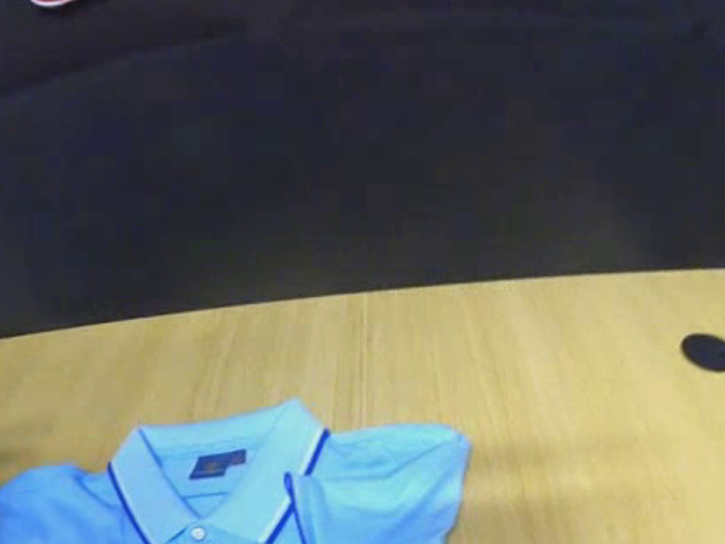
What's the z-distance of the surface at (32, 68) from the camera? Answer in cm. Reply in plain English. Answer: The surface at (32, 68) has a depth from the camera of 37.0 cm.
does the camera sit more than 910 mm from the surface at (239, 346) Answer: no
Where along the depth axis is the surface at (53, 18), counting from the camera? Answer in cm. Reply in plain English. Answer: The camera sees the surface at (53, 18) at a depth of 34.2 cm.
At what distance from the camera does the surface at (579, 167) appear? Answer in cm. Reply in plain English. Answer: In this image, the depth of the surface at (579, 167) is roughly 42.2 cm.
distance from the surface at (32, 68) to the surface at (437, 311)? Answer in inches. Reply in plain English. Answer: The segment joining the surface at (32, 68) and the surface at (437, 311) has a length of 16.9 in.
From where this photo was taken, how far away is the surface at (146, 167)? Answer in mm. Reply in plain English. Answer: Relative to the camera, the surface at (146, 167) sits at a depth of 438 mm.
